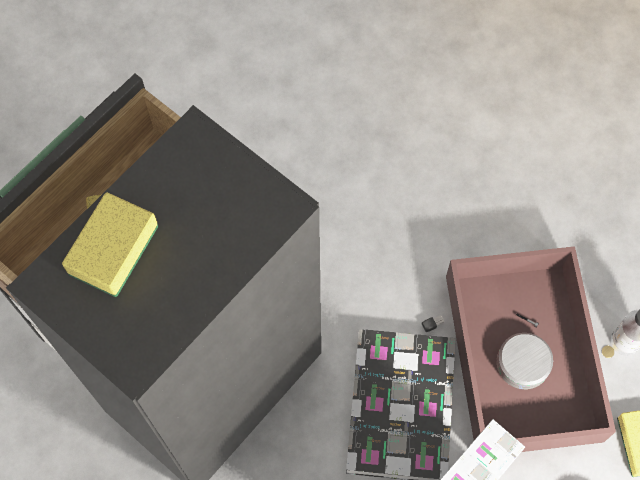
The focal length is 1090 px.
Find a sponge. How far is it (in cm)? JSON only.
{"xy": [110, 244], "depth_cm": 116.0}
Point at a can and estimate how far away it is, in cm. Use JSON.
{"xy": [524, 361], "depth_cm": 169.6}
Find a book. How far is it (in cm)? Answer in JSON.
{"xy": [401, 406], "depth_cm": 167.6}
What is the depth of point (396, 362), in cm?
170.2
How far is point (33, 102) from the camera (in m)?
1.92
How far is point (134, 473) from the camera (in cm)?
167.1
